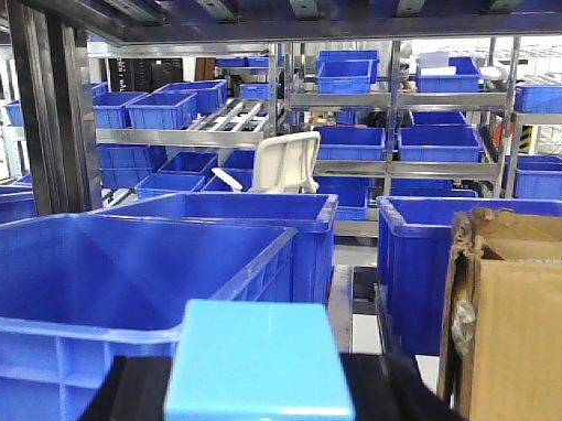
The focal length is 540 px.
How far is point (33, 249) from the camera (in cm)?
65.0
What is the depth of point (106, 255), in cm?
72.0
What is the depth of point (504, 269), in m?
0.343
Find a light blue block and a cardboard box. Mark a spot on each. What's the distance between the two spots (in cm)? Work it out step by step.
Light blue block: at (259, 410), depth ≈ 8.6 cm
Cardboard box: at (521, 352), depth ≈ 34.6 cm
Difference across the image ≈ 17.6 cm
Depth difference = 34.6 − 8.6 = 26.0 cm
Straight-line distance = √(difference across the image² + depth difference²) = √(17.6² + 26.0²) = 31.4 cm
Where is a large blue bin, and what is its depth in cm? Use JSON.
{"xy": [265, 206], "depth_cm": 112.6}
